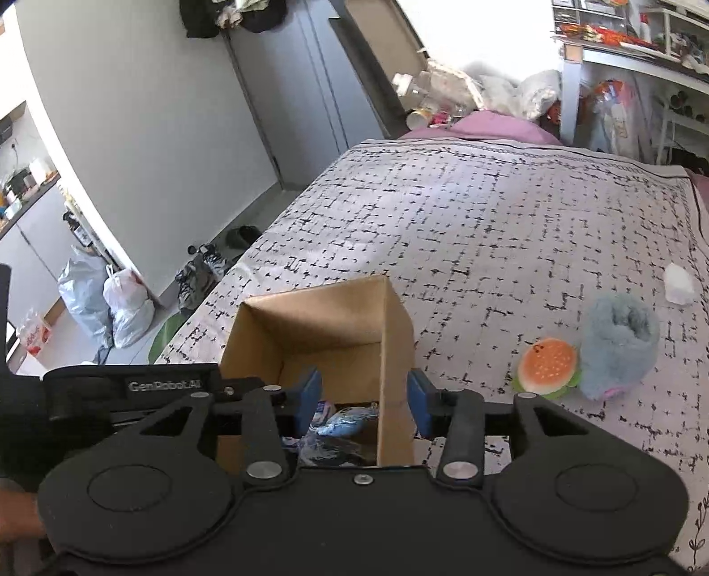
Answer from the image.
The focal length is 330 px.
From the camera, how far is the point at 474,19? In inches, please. 29.8
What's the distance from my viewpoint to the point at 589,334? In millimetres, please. 212
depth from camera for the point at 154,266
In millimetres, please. 1241
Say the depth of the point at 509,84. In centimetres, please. 75.4
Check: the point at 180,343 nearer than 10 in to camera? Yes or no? No
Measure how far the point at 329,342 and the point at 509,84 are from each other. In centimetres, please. 89.2
